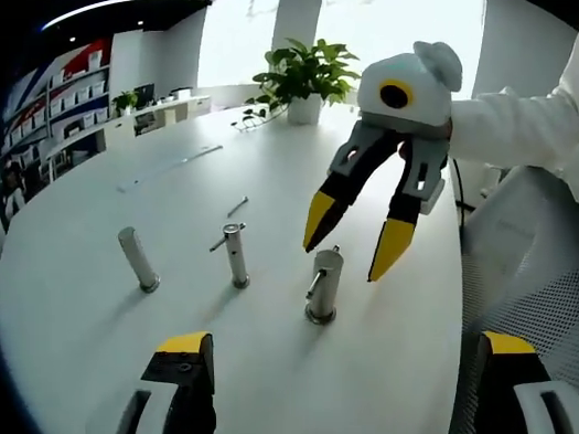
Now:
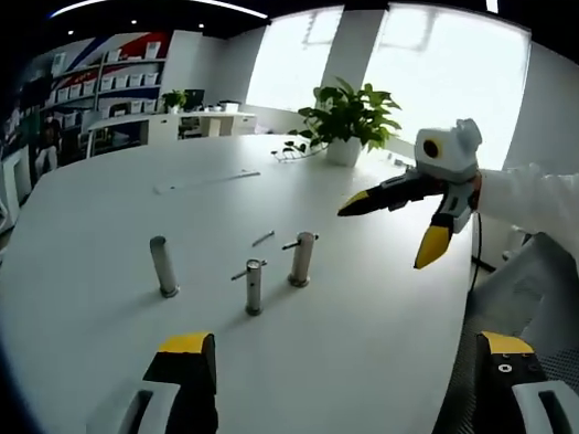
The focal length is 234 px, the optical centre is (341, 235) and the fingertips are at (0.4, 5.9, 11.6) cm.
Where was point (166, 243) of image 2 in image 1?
[135, 232]
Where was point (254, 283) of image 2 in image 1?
[235, 250]
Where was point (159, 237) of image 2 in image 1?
[127, 229]
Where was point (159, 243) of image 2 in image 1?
[129, 236]
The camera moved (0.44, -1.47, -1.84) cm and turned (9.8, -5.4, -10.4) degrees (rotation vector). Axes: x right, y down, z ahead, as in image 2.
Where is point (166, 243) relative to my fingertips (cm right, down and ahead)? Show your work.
In image 1: (135, 232)
Lens distortion: too large to triangulate
Depth ≈ 18.1 cm
Right of the camera ≈ -17.0 cm
Down from the camera ≈ 0.8 cm
From the fingertips = (right, down, depth) - fingertips = (-17.0, 0.8, 18.1) - (0.4, 5.9, 11.6) = (-17.4, -5.1, 6.5) cm
Would the fingertips close on that exact spot? no
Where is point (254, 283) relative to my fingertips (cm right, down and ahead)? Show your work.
In image 1: (235, 250)
Lens distortion: too large to triangulate
Depth ≈ 20.0 cm
Right of the camera ≈ -7.9 cm
Down from the camera ≈ 4.3 cm
From the fingertips = (right, down, depth) - fingertips = (-7.9, 4.3, 20.0) - (0.4, 5.9, 11.6) = (-8.3, -1.6, 8.4) cm
Would the fingertips close on that exact spot? no
